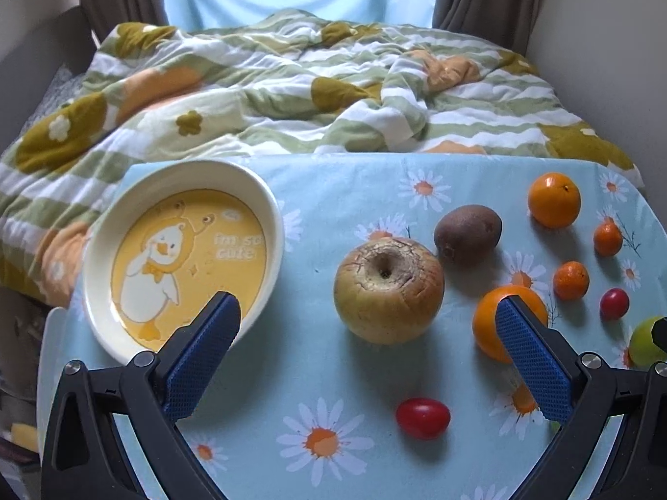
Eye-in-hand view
(1) Would someone who claims the kiwi lies left of the image centre be mistaken?
Solution: yes
(2) If you cut the photo in half but wanted to keep the kiwi, which half would you keep, left or right?
Solution: right
